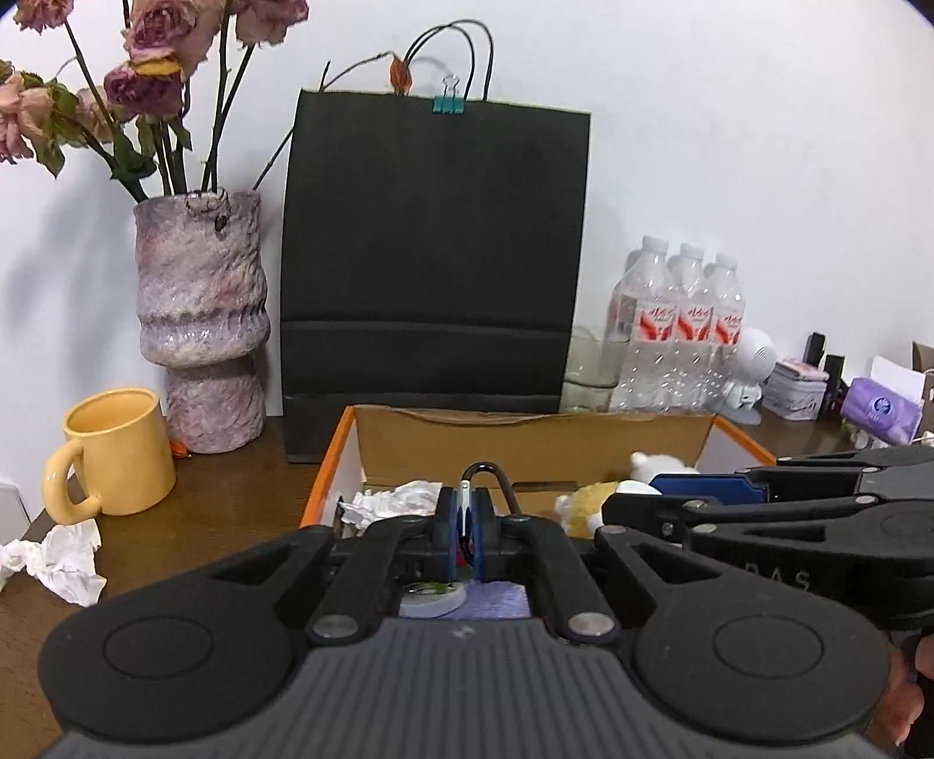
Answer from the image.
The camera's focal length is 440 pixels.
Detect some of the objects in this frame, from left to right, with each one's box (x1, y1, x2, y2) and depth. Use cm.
yellow mug: [41, 388, 176, 525]; 24.8 cm
gray ceramic vase: [134, 192, 270, 453]; 30.4 cm
black paper bag: [281, 92, 590, 461]; 34.9 cm
cardboard box: [301, 405, 775, 526]; 33.9 cm
crumpled white tissue: [341, 481, 442, 532]; 24.1 cm
teal binder clip: [433, 75, 465, 114]; 31.1 cm
yellow plush toy: [555, 452, 697, 538]; 26.4 cm
clear plastic bottle: [604, 236, 677, 411]; 46.7 cm
clear plastic bottle: [670, 244, 714, 412]; 49.4 cm
clear plastic bottle: [705, 253, 745, 410]; 49.1 cm

